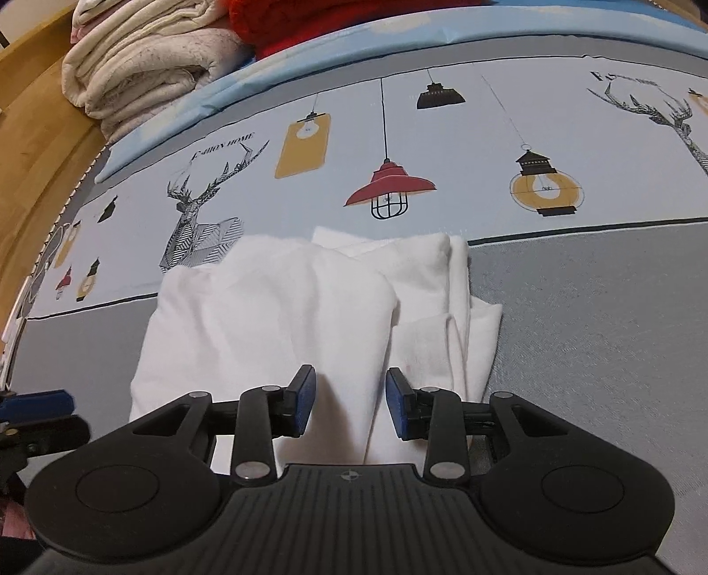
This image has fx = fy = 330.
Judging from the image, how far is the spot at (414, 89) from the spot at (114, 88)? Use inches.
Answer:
32
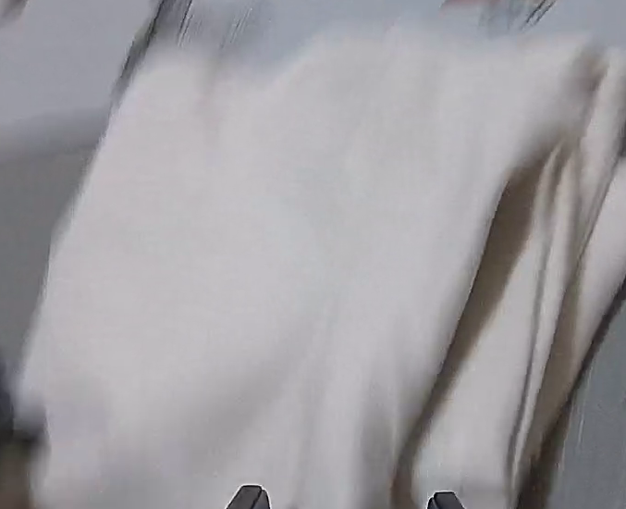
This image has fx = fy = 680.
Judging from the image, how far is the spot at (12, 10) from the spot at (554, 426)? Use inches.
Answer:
26
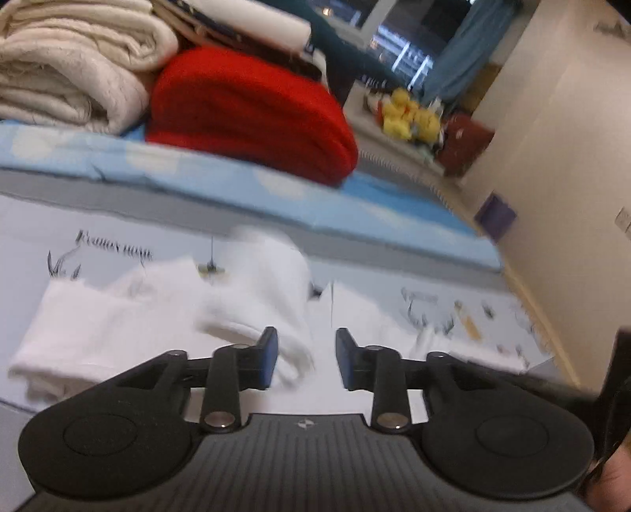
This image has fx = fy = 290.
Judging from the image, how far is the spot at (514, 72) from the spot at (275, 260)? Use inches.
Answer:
73
